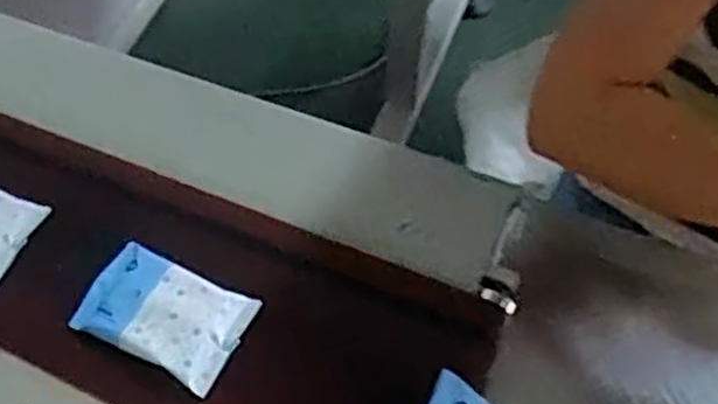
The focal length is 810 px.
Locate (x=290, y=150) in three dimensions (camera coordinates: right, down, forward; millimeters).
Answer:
(-68, -49, 774)

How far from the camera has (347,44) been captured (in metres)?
1.795

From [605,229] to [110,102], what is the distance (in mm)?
516

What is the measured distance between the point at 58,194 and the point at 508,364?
47.0cm

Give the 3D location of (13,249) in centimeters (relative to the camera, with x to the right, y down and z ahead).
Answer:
(-29.4, 4.0, 65.8)

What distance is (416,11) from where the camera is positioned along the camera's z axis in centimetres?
166.1

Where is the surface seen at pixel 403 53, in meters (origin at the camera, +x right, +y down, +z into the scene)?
(0.083, -0.307, 1.727)

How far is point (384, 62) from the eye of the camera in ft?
5.807

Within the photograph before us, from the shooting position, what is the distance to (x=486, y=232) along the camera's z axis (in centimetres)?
68.0

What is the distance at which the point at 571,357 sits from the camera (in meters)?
0.827

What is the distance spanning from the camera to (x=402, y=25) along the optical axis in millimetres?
1696

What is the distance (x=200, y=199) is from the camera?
0.699 metres

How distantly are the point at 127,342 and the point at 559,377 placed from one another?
0.438 m

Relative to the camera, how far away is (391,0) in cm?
166.4

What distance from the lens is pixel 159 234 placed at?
68.0 cm
